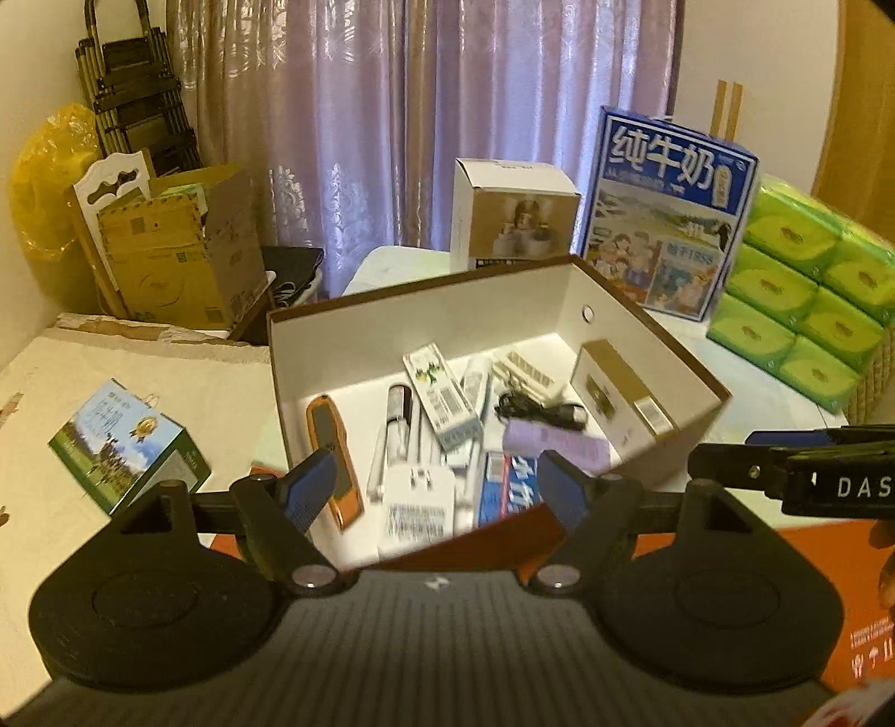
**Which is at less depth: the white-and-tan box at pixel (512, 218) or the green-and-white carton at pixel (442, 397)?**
green-and-white carton

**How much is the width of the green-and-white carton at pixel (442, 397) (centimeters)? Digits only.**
4

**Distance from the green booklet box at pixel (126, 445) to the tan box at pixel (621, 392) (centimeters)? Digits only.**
71

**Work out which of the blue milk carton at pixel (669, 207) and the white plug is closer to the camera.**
white plug

